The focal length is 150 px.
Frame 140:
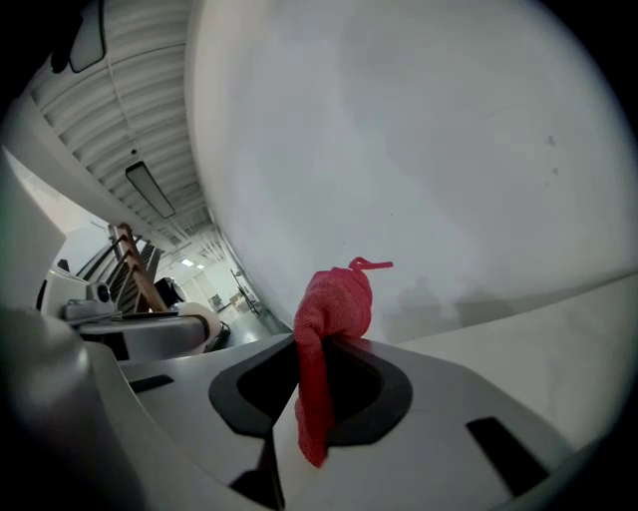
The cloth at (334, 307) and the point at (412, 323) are 247 millimetres apart.
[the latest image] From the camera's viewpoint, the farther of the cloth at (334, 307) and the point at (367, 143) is the point at (367, 143).
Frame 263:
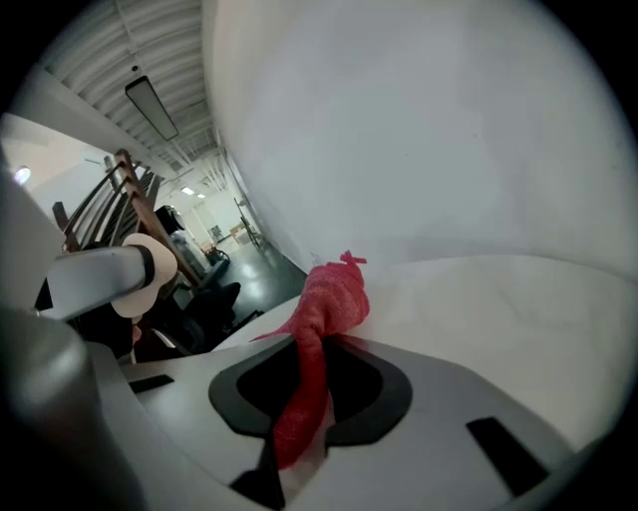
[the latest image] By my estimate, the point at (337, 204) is 445 millimetres from the camera.
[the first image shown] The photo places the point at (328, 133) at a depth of 187 millimetres.
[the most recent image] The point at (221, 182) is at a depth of 2897 millimetres.
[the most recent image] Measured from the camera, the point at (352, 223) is 431 millimetres away.
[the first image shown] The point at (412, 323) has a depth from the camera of 251 millimetres.
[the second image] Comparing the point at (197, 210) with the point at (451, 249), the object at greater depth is the point at (197, 210).
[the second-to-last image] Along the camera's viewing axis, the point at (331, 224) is 293 millimetres out.
